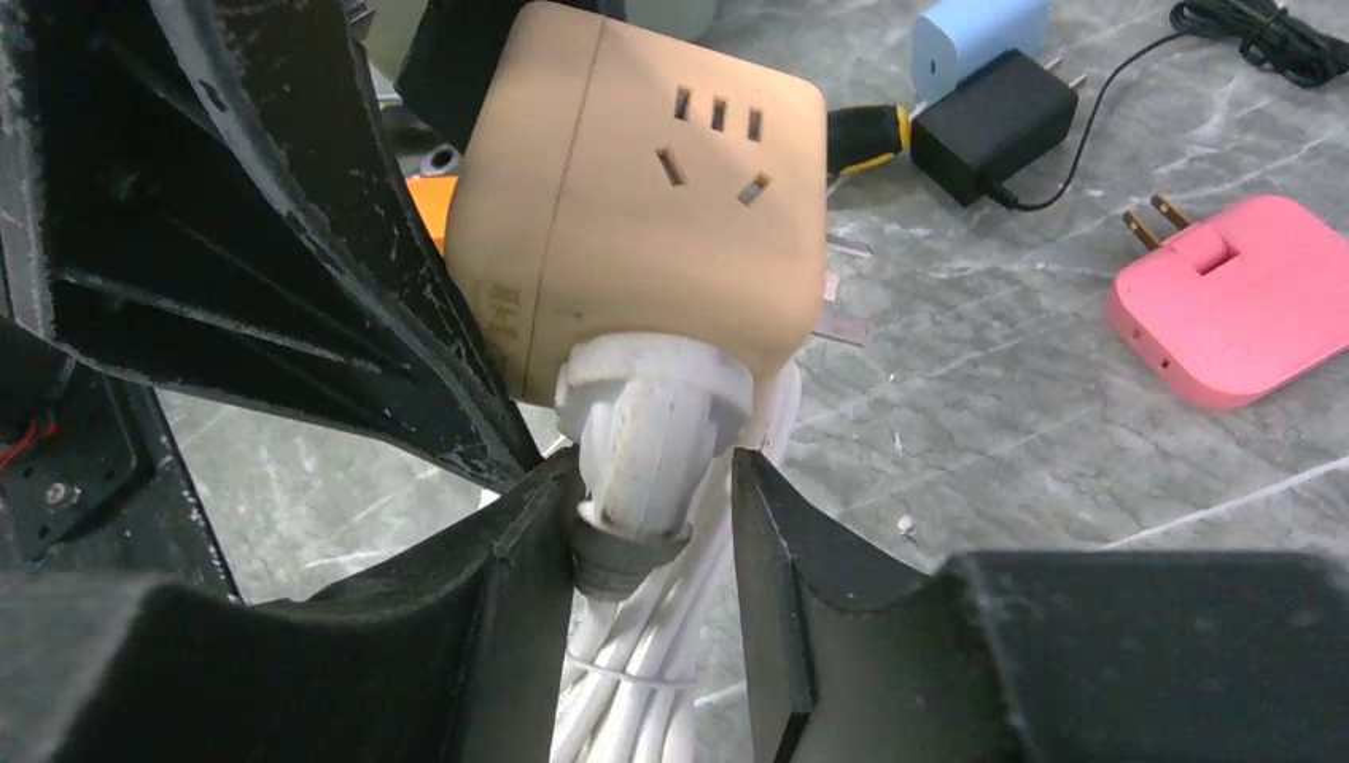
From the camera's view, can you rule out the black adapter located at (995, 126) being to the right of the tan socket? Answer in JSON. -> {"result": "no"}
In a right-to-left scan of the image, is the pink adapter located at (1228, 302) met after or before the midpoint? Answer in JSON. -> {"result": "before"}
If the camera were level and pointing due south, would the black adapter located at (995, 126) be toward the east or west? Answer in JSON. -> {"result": "west"}
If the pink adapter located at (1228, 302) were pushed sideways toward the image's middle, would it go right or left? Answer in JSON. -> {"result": "left"}
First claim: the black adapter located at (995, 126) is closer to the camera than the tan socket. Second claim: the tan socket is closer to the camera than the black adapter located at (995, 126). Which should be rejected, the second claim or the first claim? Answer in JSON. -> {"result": "the first claim"}
